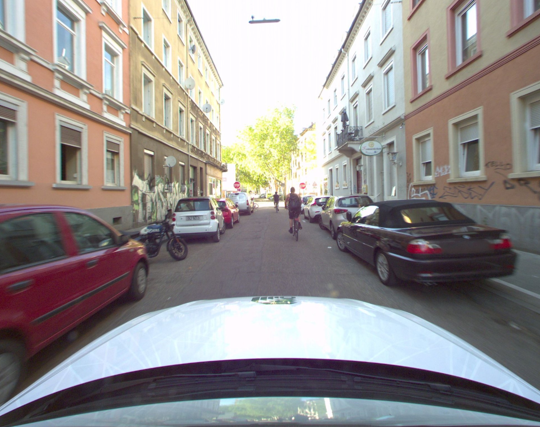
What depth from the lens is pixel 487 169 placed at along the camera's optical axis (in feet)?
23.3

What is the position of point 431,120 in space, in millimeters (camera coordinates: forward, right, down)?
(9414, 5741, -3268)

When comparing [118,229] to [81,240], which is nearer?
[81,240]

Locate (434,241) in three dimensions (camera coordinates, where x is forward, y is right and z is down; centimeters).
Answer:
(385, 232, 38)

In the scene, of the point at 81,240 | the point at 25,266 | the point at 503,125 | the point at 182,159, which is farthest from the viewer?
the point at 182,159

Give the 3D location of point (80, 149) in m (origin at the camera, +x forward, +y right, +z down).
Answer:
(8.78, -6.20, -2.09)

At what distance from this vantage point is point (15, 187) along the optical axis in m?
6.50

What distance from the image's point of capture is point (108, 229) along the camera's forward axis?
3.41 meters

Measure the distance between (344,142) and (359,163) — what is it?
1743 mm

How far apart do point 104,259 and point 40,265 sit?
87 cm

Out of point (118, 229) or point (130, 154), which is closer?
point (118, 229)

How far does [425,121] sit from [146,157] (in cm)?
1261

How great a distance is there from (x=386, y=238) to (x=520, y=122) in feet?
16.2

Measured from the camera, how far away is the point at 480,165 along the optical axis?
737 cm

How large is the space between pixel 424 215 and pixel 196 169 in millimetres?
19413

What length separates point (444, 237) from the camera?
3.82m

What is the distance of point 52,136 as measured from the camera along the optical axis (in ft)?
24.6

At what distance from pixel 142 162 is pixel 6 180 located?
667 cm

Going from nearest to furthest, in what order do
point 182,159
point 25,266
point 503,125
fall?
point 25,266, point 503,125, point 182,159

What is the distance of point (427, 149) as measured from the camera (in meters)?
10.1

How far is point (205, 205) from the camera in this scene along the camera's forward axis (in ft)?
29.7

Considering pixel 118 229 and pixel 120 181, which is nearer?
pixel 118 229

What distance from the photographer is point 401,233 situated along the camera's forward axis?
164 inches
